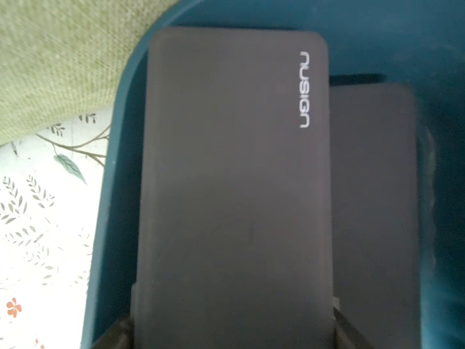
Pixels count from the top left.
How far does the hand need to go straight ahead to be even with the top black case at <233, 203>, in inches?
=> 0.3 inches
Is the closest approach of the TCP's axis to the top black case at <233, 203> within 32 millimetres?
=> No
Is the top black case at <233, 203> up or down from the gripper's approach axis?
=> Up
